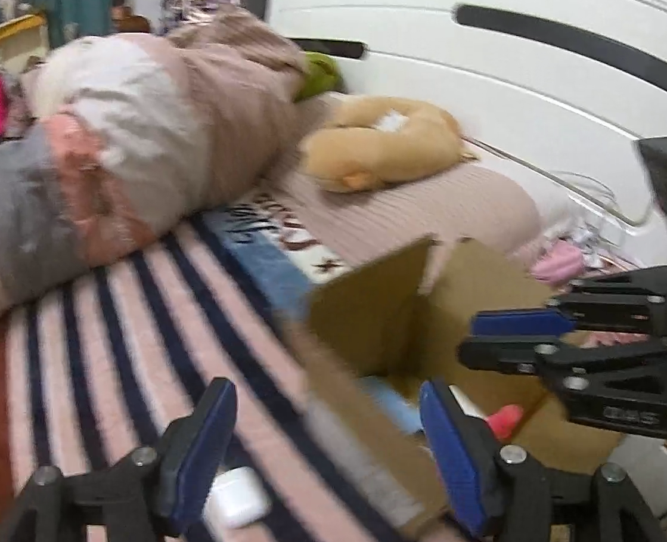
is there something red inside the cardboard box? yes, there is
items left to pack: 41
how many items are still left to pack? there are 41 items left to pack.
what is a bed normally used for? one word sleeping
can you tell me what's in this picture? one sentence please a black and blue gripper is over a bed with a striped sheet, a bunched-up duvet, an open cardboard box, a small white case and a tan plush cushion.
Say the depth of the open cardboard box at column 389, row 315. A rough figure will do. 314 mm.
